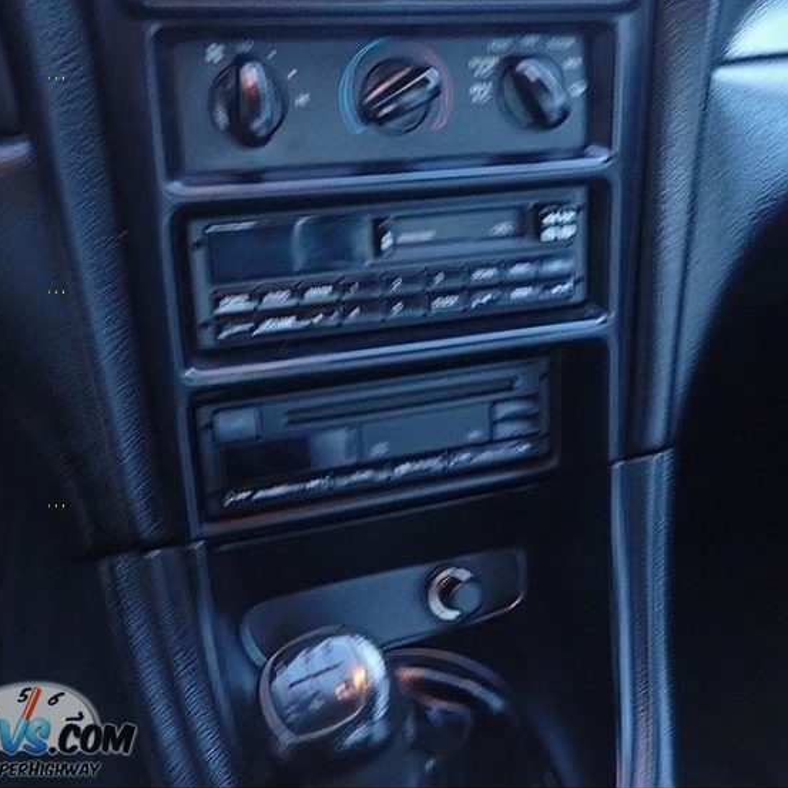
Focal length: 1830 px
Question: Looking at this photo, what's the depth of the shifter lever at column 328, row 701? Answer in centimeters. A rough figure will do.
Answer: 89 cm

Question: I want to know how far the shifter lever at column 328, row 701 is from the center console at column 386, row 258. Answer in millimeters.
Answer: 216 mm

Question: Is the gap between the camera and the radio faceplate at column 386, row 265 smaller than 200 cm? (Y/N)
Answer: Y

